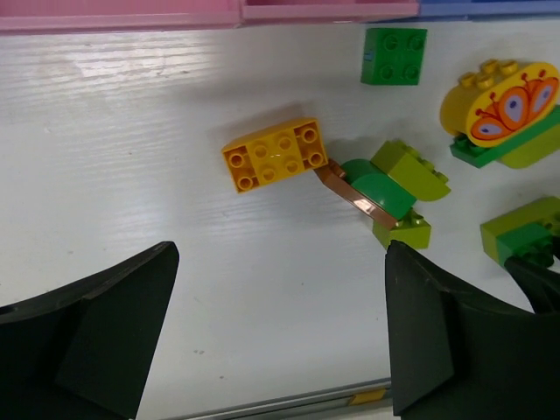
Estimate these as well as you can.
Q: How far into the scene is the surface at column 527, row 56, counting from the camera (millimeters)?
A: Around 233 millimeters.
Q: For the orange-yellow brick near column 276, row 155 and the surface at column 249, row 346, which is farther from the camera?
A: My answer is the surface at column 249, row 346.
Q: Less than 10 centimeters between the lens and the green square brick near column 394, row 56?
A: no
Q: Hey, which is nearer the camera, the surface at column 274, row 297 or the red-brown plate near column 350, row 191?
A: That would be the red-brown plate near column 350, row 191.
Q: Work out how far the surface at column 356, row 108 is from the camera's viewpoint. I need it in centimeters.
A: Close to 23.3 centimeters.
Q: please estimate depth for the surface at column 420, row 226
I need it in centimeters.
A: Close to 24.7 centimeters.
